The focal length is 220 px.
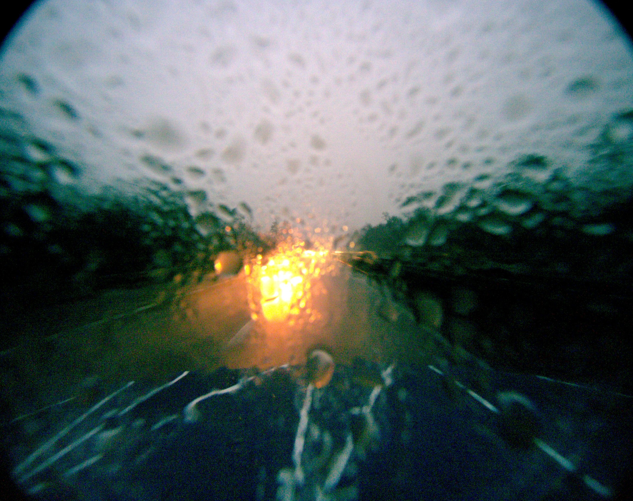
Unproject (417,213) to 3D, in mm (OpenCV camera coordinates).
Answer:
(34572, -13529, 76953)

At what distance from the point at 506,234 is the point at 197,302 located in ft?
140

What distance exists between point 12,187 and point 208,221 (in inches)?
1701

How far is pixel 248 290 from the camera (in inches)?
387

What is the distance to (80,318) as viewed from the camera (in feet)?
20.6

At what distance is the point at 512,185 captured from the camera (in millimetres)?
44340

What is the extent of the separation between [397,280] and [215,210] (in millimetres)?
55188

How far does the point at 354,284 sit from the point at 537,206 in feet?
28.5

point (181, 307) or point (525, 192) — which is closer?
point (181, 307)

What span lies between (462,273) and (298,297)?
17.8 ft

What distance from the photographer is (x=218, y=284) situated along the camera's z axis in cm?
1256

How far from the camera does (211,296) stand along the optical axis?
8.87 m

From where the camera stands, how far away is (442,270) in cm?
709

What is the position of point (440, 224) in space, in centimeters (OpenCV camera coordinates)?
(3538, -827, 6378)

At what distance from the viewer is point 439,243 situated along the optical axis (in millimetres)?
58910

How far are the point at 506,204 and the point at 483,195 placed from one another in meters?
3.69

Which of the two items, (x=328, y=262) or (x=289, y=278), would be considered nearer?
(x=328, y=262)

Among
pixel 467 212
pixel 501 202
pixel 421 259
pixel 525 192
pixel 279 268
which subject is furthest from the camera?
pixel 525 192

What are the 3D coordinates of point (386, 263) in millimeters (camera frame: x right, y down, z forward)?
(3945, 621, 12789)

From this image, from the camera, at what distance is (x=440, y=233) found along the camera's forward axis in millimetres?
55996

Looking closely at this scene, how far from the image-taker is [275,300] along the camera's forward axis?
7.76 m

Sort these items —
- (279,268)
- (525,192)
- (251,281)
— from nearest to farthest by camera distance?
(251,281) < (279,268) < (525,192)

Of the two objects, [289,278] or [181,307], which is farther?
[289,278]
